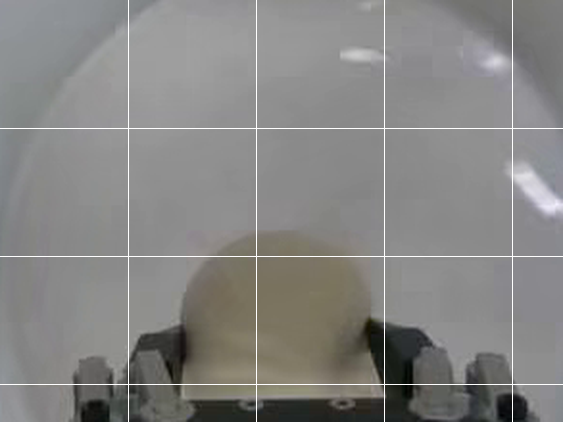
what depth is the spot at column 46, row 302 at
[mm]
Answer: Around 310 millimeters.
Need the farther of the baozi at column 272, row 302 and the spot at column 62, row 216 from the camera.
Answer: The spot at column 62, row 216 is the farther one.
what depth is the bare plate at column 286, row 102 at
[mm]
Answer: Looks like 340 millimeters.
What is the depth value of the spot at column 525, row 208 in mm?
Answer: It's 359 millimeters away.
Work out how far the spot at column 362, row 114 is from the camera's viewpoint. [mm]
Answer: 349 millimeters.
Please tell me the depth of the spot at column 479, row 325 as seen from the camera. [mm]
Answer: 363 millimeters, roughly.
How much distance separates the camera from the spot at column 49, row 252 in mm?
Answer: Maybe 309 millimeters.
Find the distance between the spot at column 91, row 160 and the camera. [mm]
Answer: The spot at column 91, row 160 sits about 314 millimeters away.
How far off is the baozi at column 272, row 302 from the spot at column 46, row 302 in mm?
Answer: 140 millimeters or so.
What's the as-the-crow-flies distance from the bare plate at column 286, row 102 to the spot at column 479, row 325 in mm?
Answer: It comes to 165 millimeters.
